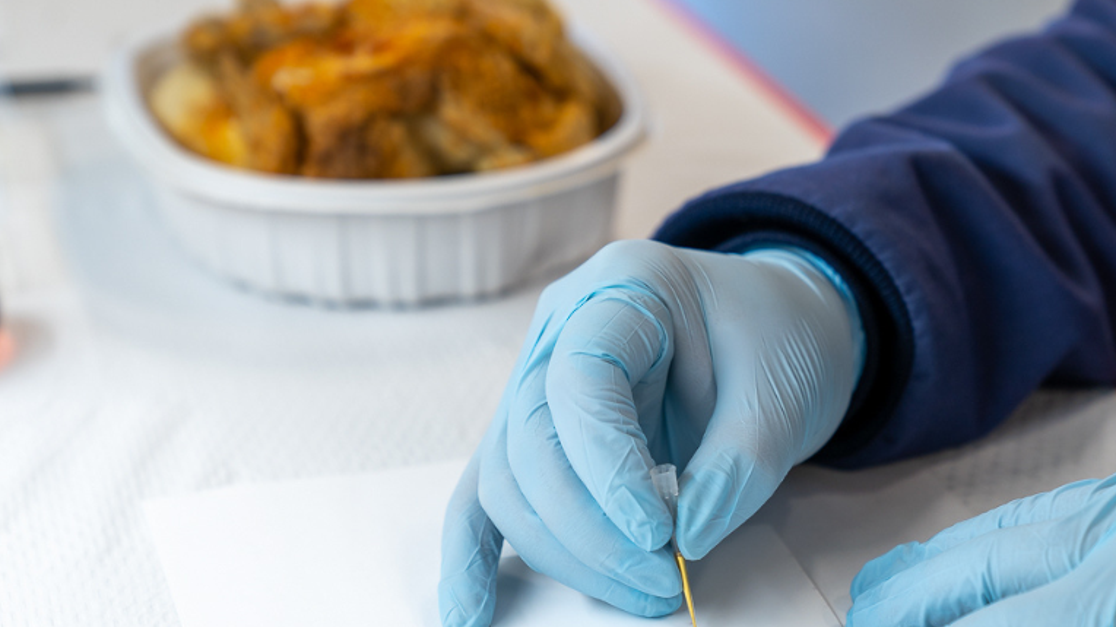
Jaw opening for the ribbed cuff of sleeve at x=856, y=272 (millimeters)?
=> Best guess: 83mm.
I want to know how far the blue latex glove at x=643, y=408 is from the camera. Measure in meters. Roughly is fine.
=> Somewhere near 0.39m.
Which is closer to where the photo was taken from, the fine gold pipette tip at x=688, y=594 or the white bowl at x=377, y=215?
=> Closer: the fine gold pipette tip
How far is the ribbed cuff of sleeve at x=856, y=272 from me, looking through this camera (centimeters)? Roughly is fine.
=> Close to 43cm.
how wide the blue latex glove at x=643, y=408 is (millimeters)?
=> I'd estimate 83mm.
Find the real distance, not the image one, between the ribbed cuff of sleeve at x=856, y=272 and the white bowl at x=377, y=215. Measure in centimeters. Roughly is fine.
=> About 17cm.
